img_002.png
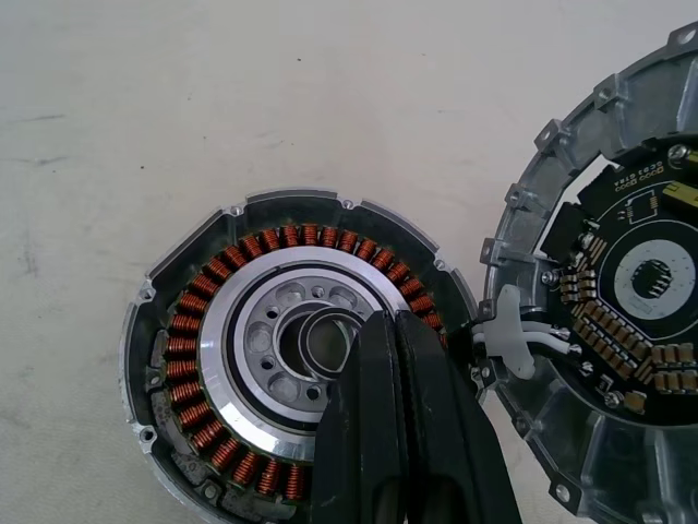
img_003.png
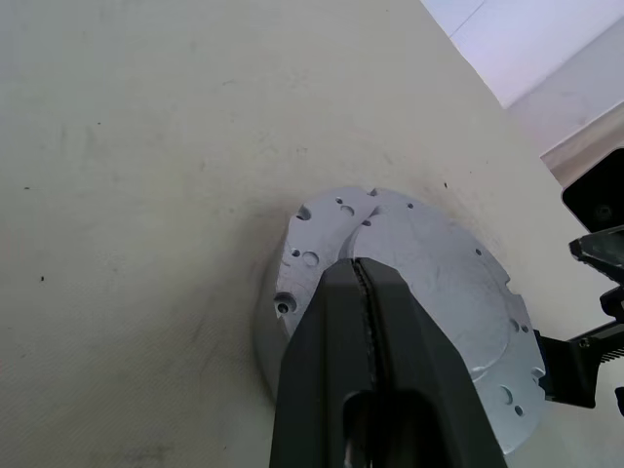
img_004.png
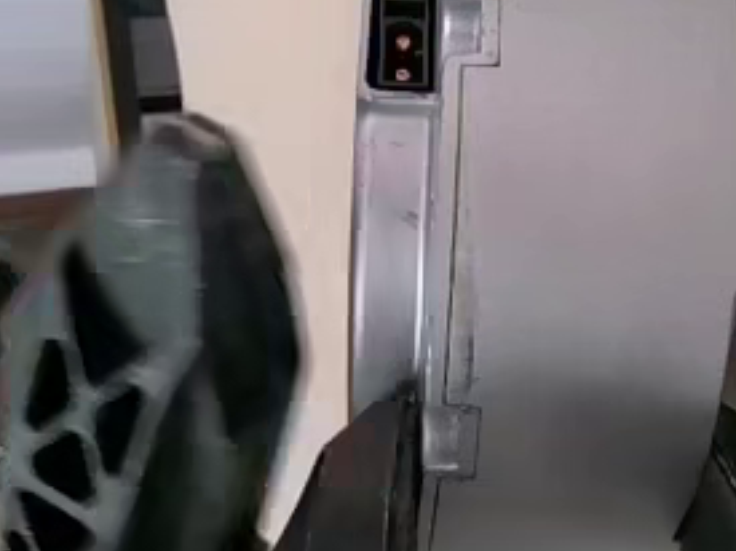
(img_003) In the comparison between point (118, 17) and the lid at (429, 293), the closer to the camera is the lid at (429, 293).
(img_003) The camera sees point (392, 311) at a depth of 6.9 cm.
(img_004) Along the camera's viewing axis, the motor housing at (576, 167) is 7.9 cm out.
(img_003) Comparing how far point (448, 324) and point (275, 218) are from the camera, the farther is point (275, 218).
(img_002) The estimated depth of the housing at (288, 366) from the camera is 10.7 cm.
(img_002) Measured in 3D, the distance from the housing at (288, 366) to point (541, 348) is 6.0 cm.
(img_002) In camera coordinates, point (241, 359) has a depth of 10.3 cm.
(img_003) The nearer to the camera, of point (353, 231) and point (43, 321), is point (43, 321).
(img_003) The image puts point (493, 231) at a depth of 27.2 cm.
